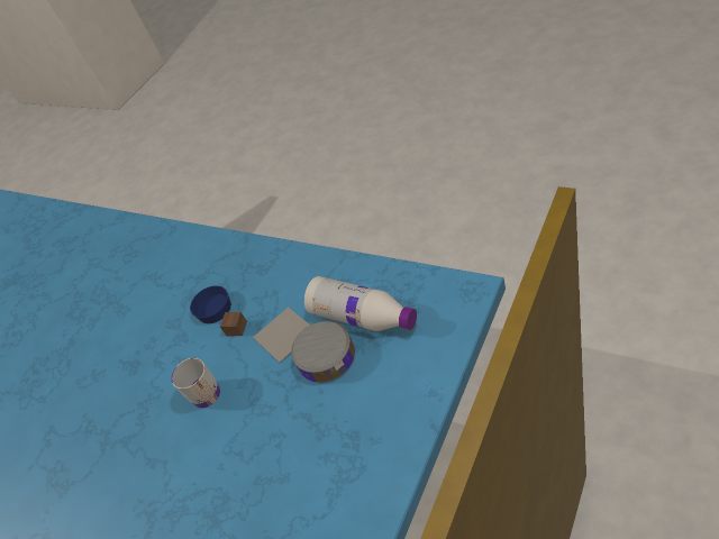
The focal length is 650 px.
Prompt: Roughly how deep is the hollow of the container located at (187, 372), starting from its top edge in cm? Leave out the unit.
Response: 6

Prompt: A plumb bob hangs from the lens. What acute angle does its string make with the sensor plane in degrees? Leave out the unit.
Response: 45

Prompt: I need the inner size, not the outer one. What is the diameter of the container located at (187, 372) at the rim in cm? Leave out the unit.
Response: 5

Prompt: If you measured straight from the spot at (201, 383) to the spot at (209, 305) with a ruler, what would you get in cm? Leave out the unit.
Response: 19

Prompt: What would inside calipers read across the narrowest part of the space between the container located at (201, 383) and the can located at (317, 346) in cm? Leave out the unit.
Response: 12

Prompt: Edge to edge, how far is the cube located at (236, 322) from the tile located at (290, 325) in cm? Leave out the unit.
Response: 2

